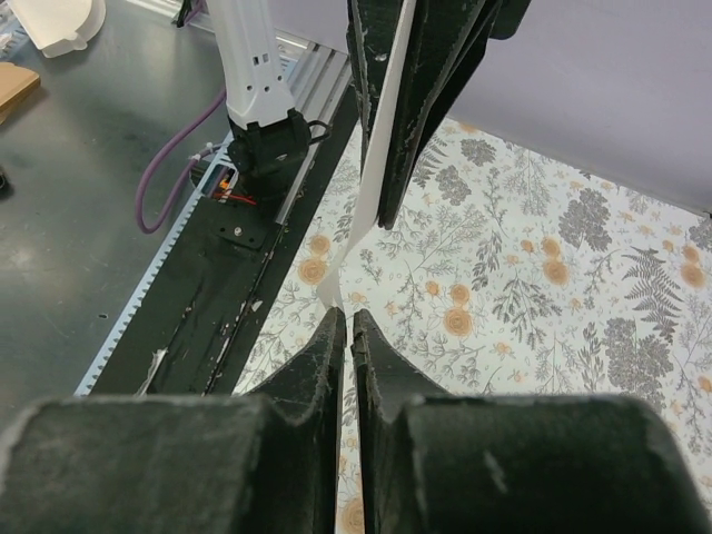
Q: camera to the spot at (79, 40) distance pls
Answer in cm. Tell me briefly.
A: That's 64.9 centimeters.
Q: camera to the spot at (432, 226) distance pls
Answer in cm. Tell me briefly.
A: Somewhere near 63.4 centimeters.
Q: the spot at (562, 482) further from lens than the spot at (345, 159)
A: no
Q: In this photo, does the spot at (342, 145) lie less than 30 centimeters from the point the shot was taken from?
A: no
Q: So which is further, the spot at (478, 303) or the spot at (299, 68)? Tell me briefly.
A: The spot at (299, 68) is further.
